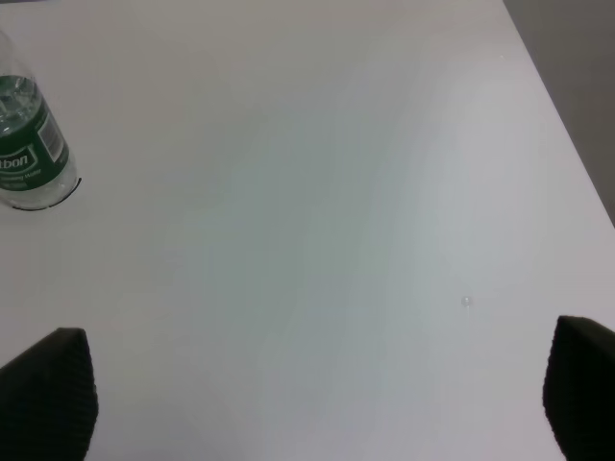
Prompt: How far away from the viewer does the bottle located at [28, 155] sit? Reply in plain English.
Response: The range from the camera to the bottle located at [28, 155] is 391 mm.

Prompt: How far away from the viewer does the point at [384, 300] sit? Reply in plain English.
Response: The range from the camera to the point at [384, 300] is 384 mm.

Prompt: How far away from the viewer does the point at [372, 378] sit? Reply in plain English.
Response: The range from the camera to the point at [372, 378] is 351 mm.

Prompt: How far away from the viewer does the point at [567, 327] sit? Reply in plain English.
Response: The range from the camera to the point at [567, 327] is 113 mm.

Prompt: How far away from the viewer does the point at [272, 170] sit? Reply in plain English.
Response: The range from the camera to the point at [272, 170] is 455 mm.

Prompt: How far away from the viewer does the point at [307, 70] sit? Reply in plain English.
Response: The range from the camera to the point at [307, 70] is 529 mm.

